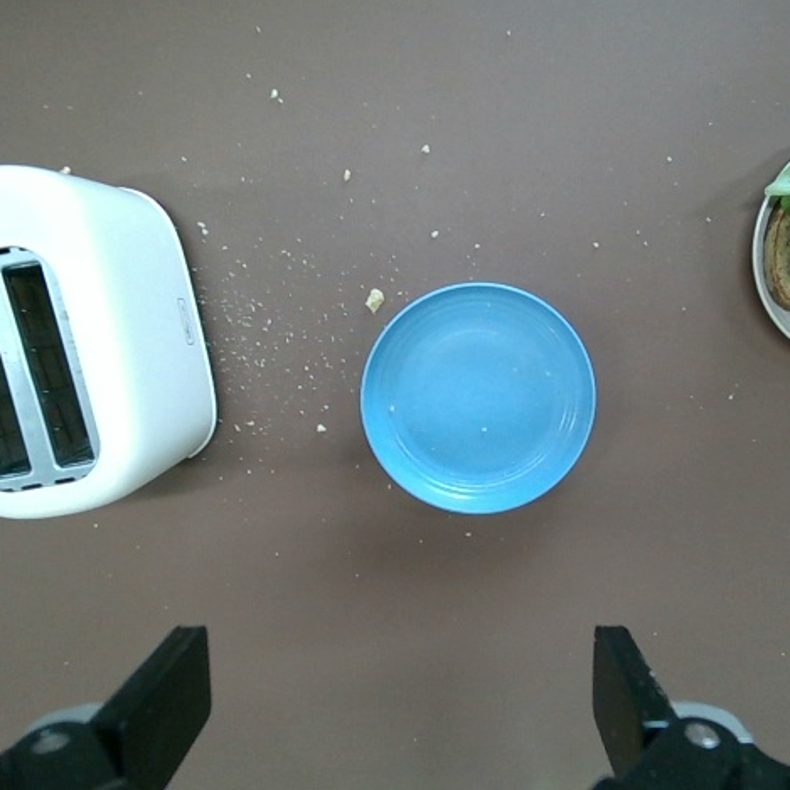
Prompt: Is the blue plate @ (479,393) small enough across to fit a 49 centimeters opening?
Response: Yes

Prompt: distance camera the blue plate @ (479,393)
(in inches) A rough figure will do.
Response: 22 inches

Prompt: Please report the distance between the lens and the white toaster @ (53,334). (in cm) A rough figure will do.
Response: 41 centimeters

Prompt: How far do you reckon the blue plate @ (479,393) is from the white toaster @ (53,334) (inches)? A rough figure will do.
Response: 13 inches

